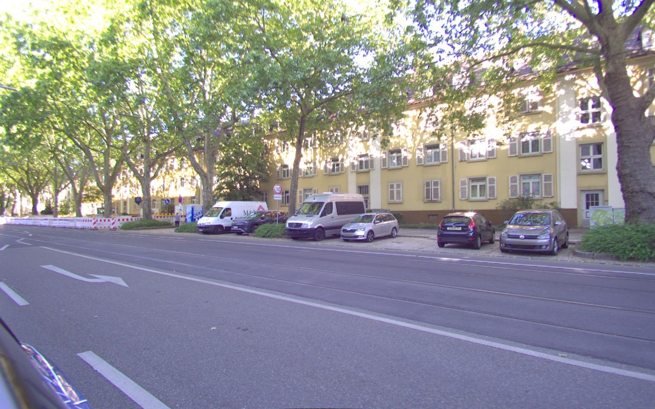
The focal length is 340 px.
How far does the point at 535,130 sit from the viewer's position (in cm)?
2345

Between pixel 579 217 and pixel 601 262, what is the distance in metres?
13.8

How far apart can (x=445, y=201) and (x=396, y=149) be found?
6.20 m

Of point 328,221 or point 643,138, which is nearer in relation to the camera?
point 643,138

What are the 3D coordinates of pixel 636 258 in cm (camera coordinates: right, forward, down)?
(946, 1024, 162)

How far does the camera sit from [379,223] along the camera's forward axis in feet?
58.3

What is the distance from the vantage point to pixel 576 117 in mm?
21961

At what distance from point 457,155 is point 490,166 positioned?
2578mm

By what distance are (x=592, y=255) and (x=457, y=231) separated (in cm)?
434

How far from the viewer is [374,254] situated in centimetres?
1152

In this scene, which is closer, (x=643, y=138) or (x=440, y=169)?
(x=643, y=138)

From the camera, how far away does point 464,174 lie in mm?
26350

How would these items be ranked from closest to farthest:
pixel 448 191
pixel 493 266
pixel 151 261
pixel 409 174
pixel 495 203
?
pixel 493 266 → pixel 151 261 → pixel 495 203 → pixel 448 191 → pixel 409 174

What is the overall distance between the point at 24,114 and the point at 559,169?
40499 mm

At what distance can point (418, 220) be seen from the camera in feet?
93.7

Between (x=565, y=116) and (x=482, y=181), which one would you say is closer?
(x=565, y=116)

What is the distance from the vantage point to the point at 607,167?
68.6 feet

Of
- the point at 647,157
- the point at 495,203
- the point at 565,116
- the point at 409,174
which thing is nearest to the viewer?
the point at 647,157

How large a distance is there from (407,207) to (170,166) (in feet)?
133

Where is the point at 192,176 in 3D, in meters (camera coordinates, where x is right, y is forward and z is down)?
(-19.11, 49.92, -3.84)

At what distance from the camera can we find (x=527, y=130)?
935 inches

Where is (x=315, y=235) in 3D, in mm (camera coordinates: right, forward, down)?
(-363, 17971, 1631)

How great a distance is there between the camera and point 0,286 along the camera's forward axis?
272 inches
